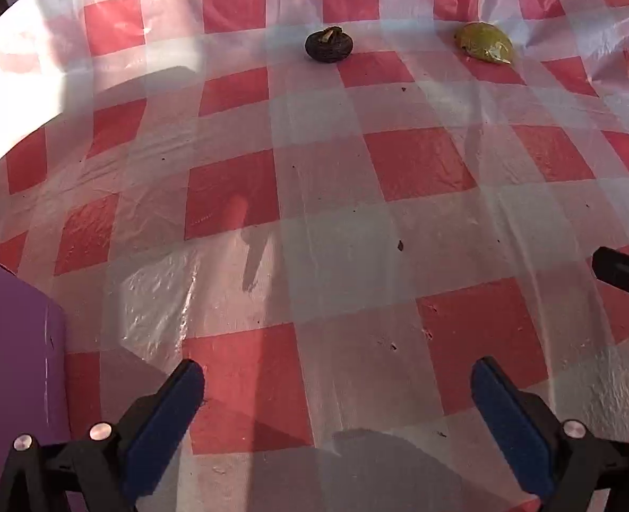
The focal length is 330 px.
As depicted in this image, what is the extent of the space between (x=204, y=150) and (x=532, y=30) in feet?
1.19

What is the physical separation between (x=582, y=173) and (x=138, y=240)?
0.997ft

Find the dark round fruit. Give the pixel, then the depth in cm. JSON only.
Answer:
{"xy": [329, 45], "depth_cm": 22.7}

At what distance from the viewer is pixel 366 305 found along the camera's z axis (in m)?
0.15

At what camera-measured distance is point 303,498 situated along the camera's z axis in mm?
111

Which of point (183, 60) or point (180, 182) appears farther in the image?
point (183, 60)

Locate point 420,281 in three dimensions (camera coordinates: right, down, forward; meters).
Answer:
(0.051, 0.012, 0.150)

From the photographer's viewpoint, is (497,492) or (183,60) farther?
(183,60)

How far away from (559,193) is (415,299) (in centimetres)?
12.8

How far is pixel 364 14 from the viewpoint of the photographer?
0.836 feet

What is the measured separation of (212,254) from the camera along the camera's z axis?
0.17 meters

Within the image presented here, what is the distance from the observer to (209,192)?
189 millimetres

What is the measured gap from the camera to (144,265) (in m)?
0.17

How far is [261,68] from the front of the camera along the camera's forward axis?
0.819ft

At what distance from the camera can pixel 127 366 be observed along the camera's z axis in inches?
5.70

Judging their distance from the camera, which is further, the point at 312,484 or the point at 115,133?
the point at 115,133

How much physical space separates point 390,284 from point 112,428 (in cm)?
12.8

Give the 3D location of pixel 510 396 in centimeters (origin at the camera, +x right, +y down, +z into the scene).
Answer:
(5.6, 4.0, 7.6)

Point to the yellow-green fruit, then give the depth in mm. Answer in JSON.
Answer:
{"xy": [484, 43], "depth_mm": 230}
